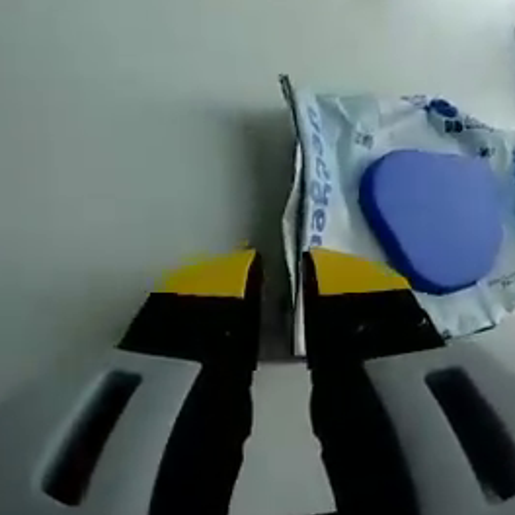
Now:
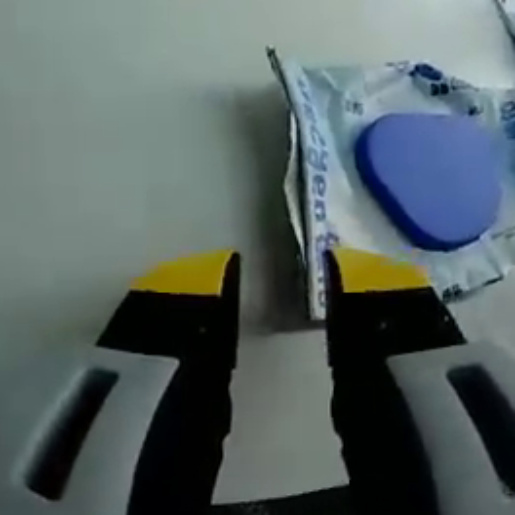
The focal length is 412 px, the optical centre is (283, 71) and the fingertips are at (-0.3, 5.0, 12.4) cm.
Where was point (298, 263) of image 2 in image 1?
[288, 298]
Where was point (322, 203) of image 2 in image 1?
[319, 238]
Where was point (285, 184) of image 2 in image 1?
[284, 217]
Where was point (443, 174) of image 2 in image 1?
[447, 216]
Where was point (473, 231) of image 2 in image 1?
[470, 276]
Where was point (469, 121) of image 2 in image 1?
[479, 163]
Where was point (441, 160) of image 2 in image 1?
[447, 201]
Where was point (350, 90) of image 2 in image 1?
[361, 122]
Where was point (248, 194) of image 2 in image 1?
[245, 219]
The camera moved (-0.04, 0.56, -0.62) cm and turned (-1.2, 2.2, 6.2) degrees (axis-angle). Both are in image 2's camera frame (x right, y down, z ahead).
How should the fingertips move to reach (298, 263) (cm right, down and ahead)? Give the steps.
In image 1: (288, 298)
Lens distortion: too large to triangulate
Estimated depth ≈ 14.8 cm
Right of the camera ≈ 0.6 cm
Down from the camera ≈ 7.5 cm
Offset = (right, down, depth) - fingertips = (0.6, 7.5, 14.8) - (-0.3, 5.0, 12.4) = (0.9, 2.5, 2.4) cm
Between the fingers? no
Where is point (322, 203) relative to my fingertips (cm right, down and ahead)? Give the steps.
In image 1: (319, 238)
Lens distortion: too large to triangulate
Estimated depth ≈ 15.3 cm
Right of the camera ≈ 1.5 cm
Down from the camera ≈ 5.1 cm
Offset = (right, down, depth) - fingertips = (1.5, 5.1, 15.3) - (-0.3, 5.0, 12.4) = (1.8, 0.1, 2.9) cm
Between the fingers? no
